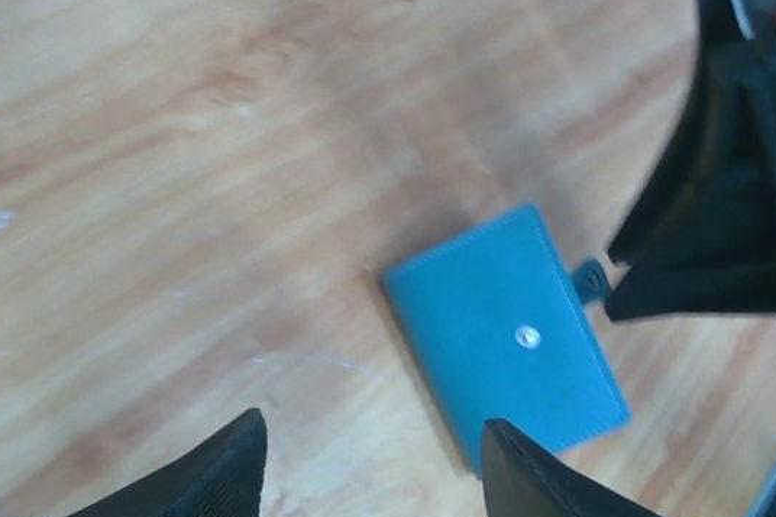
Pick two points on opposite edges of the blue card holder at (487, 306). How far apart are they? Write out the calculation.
Real span ≈ 7.3 cm
Opposite edges: (428, 379), (583, 311)
Span in pixels = √((583 - 428)² + (379 - 311)²) = 169 px
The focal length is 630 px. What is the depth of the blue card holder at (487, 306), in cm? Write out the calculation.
Depth = focal length · real span / span in pixels = 630 · 7.3 / 169 = 27.2 cm
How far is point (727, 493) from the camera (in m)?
0.385
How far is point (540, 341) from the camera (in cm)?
26.7
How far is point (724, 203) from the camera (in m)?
0.219
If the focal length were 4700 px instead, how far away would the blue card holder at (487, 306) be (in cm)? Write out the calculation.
Depth = focal length · real span / span in pixels = 4700 · 7.3 / 169 = 203.0 cm
